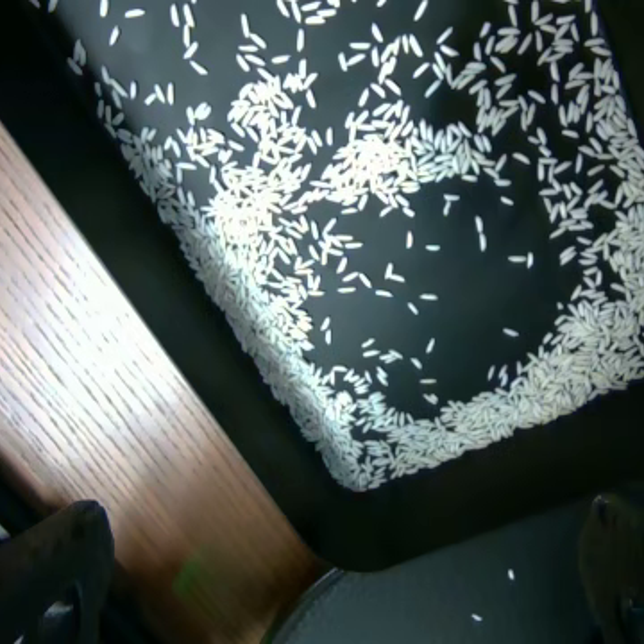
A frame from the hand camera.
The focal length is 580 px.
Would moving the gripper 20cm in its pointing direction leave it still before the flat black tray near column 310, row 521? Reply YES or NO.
NO
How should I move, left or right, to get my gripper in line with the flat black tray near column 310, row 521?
left
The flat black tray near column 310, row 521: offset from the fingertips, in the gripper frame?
1.6cm to the left / 10.8cm down / 11.0cm forward
